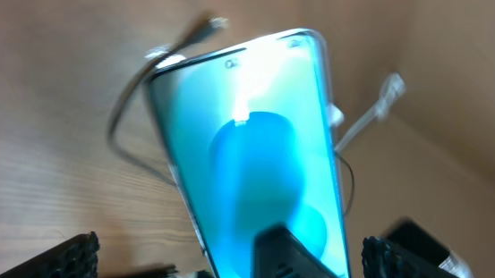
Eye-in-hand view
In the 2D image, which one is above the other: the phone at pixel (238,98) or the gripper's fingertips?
the phone at pixel (238,98)
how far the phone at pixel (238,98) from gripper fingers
5.7 cm
